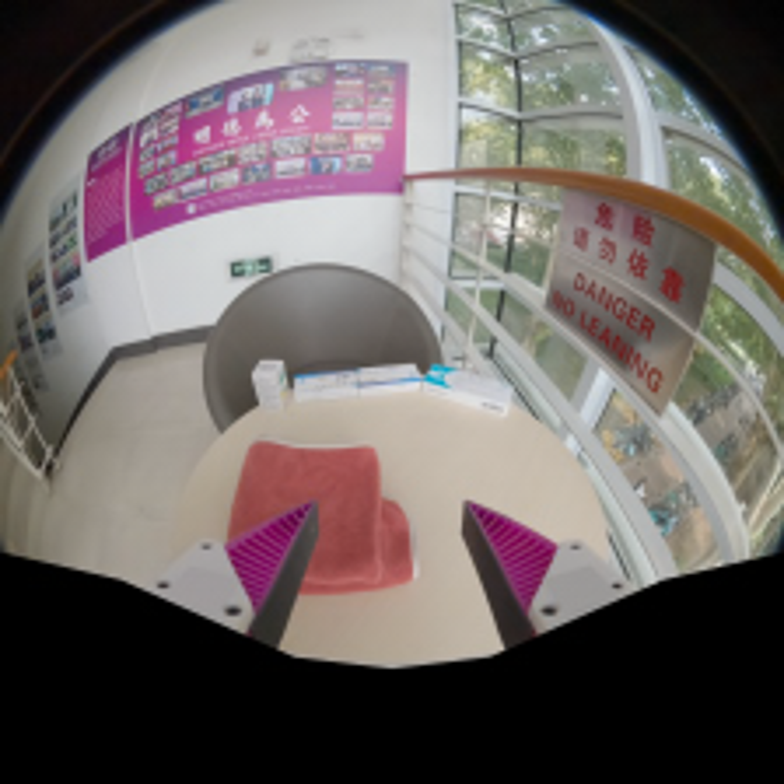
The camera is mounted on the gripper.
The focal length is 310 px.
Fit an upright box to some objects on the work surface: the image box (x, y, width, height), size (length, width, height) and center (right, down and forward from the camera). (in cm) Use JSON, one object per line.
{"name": "red towel", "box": [228, 441, 185, 154], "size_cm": [20.1, 16.9, 5.1], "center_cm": [-8.2, 14.0, 31.2]}

